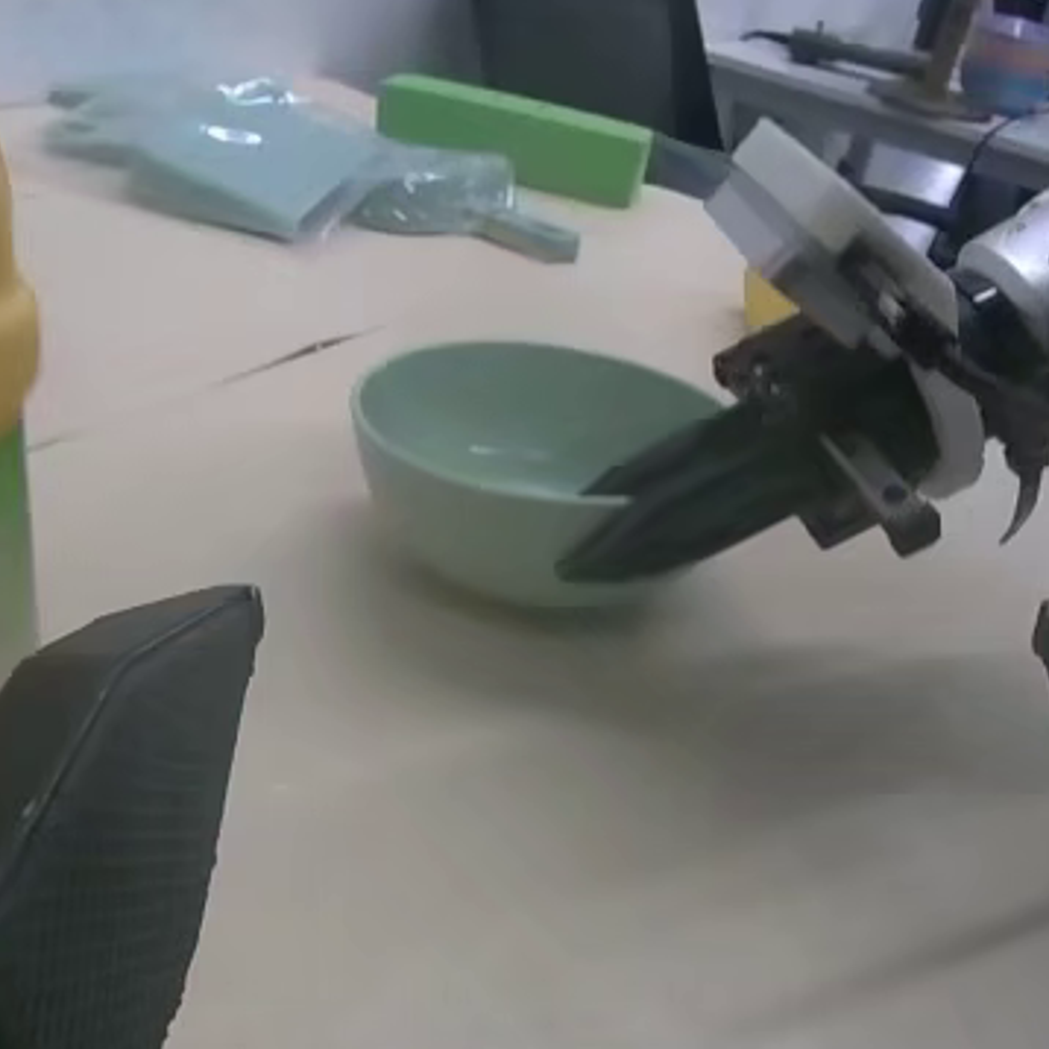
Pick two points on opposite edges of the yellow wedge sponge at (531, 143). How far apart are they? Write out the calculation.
Physical size: about 18.5 cm
Opposite edges: (378, 106), (643, 170)
Size in pixels = sqrt((643 - 378)^2 + (170 - 106)^2) = 273 px
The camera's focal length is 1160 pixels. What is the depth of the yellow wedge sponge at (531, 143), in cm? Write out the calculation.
Depth = focal length * physical size / size in pixels = 1160 * 18.5 / 273 = 78.6 cm
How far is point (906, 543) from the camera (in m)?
0.315
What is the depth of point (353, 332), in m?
0.525
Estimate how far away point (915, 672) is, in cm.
36.1
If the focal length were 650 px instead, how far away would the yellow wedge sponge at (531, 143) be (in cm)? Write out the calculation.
Depth = focal length * physical size / size in pixels = 650 * 18.5 / 273 = 44.0 cm
